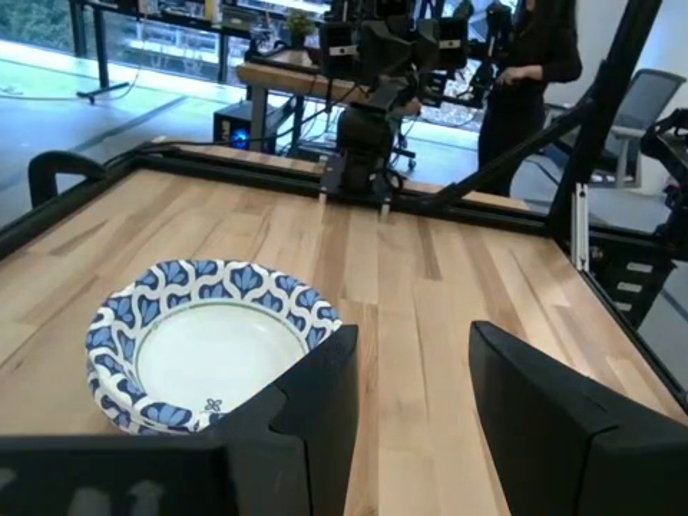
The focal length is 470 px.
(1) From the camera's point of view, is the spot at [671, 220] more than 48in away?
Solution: nope
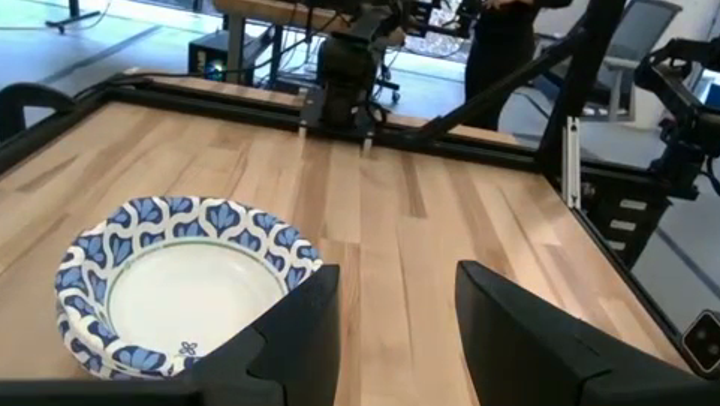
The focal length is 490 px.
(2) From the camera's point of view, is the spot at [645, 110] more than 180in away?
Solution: nope
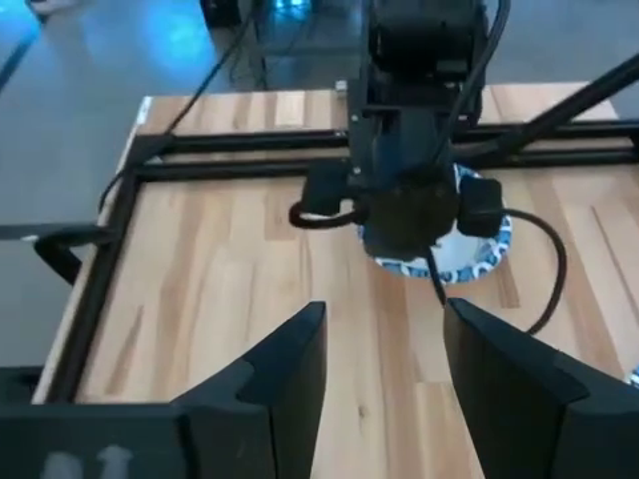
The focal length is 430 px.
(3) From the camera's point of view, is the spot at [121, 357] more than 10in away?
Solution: yep
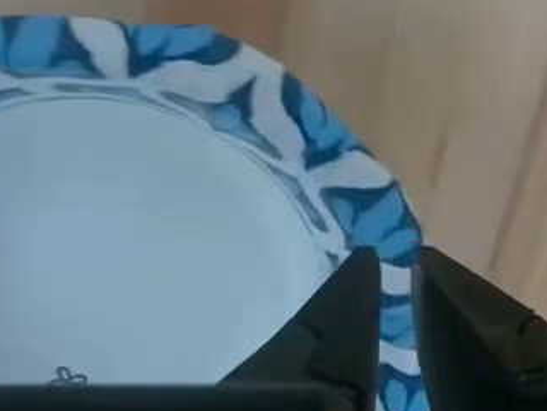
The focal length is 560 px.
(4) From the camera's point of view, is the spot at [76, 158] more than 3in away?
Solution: yep
